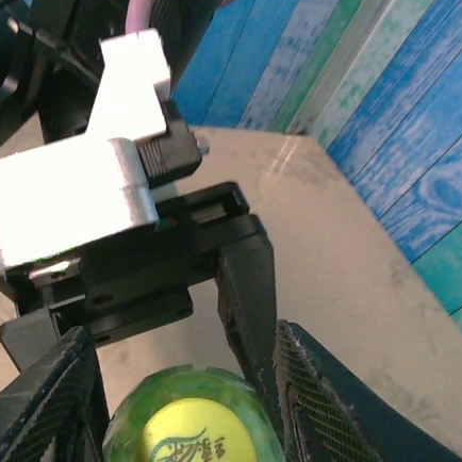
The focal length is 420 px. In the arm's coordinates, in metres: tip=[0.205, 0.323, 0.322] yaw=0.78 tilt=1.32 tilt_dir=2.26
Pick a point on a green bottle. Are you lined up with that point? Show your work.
Green bottle: at (190, 413)
Spot straight below the gripper: (128, 429)
Offset right in the image ≈ 0.006 m
Offset up in the image ≈ -0.010 m (as if seen from straight overhead; perspective puts the point's pixel above the landing spot)
Image right, in the arm's axes = (cos(yaw), sin(yaw)) = (cos(0.78), sin(0.78)) = (0.711, 0.703)
Image up, in the arm's axes = (-sin(yaw), cos(yaw)) = (-0.703, 0.711)
Move = offset right × image right + offset up × image up = 0.006 × (0.711, 0.703) + (-0.010) × (-0.703, 0.711) = (0.011, -0.003) m
Goal = tip + move = (0.205, 0.323) + (0.011, -0.003) = (0.216, 0.320) m
Distance to move = √(0.011² + (-0.003)²) = 0.011 m
Lined up (within 0.02 m)? 0.011 < 0.02, so yes
